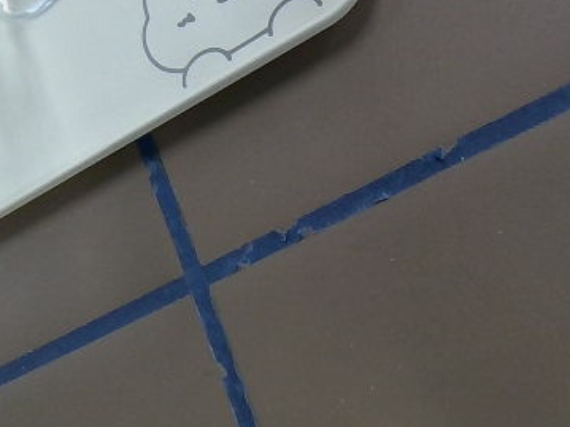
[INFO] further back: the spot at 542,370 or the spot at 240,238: The spot at 240,238.
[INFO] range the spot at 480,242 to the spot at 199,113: 5.9 inches.
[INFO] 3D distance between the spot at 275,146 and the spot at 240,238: 1.8 inches.
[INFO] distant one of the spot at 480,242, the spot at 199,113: The spot at 199,113.
